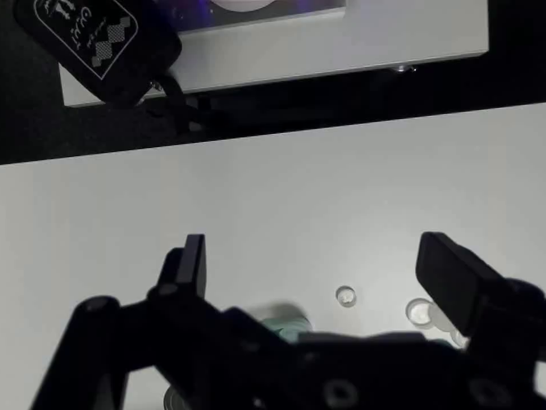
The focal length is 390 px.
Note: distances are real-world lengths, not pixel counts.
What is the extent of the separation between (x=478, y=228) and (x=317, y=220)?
0.218 m

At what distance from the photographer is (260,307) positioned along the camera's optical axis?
604mm

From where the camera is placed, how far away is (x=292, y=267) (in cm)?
59.3

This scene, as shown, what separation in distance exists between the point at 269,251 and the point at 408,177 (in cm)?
22.4

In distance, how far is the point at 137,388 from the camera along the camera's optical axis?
2.097ft

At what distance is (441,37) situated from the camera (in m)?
0.544

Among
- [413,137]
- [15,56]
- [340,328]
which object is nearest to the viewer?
[413,137]

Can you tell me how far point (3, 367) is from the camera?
655 mm

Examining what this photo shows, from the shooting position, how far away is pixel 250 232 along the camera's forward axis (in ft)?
1.943

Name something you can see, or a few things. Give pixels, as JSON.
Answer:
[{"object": "lunchbox", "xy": [289, 329]}]

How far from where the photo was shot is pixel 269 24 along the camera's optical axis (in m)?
0.558

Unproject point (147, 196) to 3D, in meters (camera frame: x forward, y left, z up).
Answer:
(0.600, 0.199, 0.013)

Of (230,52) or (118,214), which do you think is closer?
(230,52)

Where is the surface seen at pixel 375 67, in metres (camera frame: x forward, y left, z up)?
(0.560, -0.141, 0.192)

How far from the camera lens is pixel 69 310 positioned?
0.632 metres

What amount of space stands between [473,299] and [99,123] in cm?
152.7

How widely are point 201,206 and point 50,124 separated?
1.184 metres

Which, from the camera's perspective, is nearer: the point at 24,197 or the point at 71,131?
the point at 24,197
